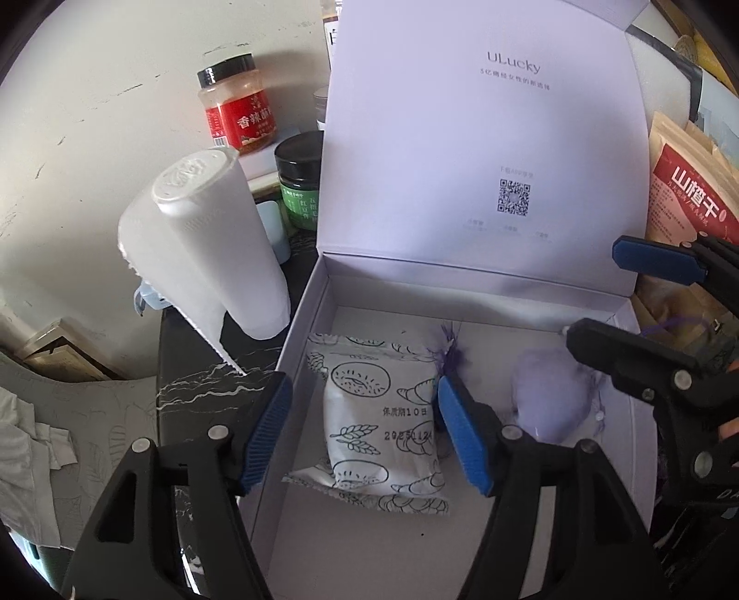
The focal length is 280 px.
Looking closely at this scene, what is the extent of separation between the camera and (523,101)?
113 mm

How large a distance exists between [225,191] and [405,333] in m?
0.143

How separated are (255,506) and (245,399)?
3.53 inches

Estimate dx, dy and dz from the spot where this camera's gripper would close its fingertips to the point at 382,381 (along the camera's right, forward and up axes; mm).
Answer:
(8, 3, -5)

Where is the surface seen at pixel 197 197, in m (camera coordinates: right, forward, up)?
(-0.073, 0.103, 0.044)

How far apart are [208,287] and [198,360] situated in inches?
3.76

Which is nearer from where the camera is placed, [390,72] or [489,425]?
[489,425]

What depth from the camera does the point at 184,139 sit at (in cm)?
25.0

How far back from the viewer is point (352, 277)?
0.566 ft

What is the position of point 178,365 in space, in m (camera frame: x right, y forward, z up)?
(-0.154, 0.192, -0.056)

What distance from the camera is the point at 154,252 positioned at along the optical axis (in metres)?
0.103

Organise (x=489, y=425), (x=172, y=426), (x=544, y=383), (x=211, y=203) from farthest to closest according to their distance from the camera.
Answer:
(x=172, y=426) > (x=544, y=383) > (x=211, y=203) > (x=489, y=425)

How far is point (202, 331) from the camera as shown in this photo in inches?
5.73

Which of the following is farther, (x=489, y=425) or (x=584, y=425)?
(x=584, y=425)

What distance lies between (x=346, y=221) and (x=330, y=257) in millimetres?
23

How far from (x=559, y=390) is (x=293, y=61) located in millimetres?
380

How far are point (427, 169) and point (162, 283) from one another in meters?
0.148

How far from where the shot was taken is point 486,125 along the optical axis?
123mm

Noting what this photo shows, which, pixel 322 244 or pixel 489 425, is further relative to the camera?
pixel 322 244

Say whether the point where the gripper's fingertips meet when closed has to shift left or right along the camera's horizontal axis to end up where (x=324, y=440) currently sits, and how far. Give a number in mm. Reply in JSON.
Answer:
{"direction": "left", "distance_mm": 25}

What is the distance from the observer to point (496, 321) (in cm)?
17.7

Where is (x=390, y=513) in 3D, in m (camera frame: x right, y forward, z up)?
(0.014, 0.127, -0.123)

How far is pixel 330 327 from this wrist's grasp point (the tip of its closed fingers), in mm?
66

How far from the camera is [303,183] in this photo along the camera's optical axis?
8.46 inches

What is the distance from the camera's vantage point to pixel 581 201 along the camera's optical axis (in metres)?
0.124

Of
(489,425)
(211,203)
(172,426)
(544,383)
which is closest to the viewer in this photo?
(489,425)

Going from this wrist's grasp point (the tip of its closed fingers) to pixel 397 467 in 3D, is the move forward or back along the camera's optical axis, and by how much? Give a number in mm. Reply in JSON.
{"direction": "back", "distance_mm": 21}
